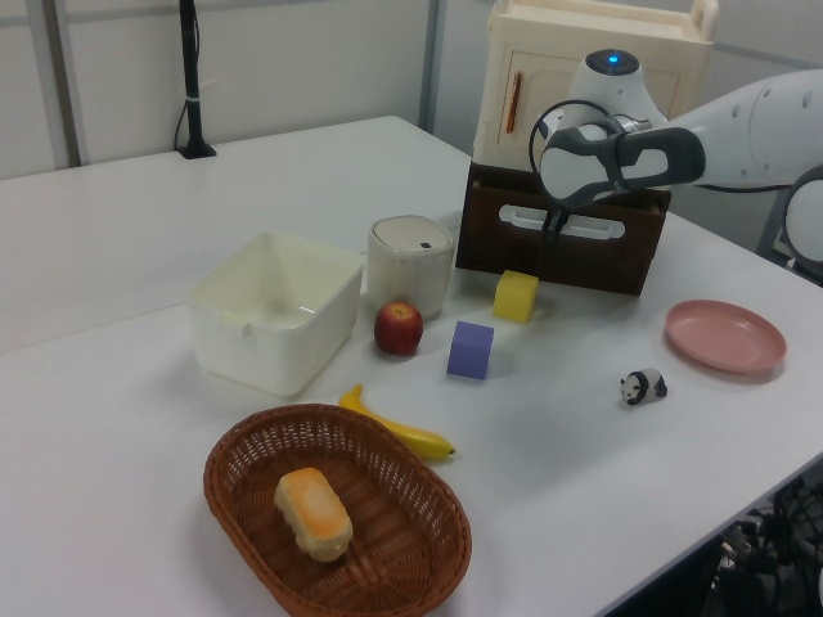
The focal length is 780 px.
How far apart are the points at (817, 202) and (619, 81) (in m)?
0.405
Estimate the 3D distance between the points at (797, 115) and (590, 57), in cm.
35.0
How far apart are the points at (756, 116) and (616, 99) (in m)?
0.262
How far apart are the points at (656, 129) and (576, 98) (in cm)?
20.1
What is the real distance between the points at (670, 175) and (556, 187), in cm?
17.6
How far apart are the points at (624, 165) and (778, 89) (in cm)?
18.2
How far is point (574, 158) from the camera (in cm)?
94.9
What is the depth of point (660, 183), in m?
0.857
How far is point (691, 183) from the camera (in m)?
0.838
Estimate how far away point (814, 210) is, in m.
0.641
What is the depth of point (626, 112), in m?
0.992
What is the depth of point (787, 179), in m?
0.767
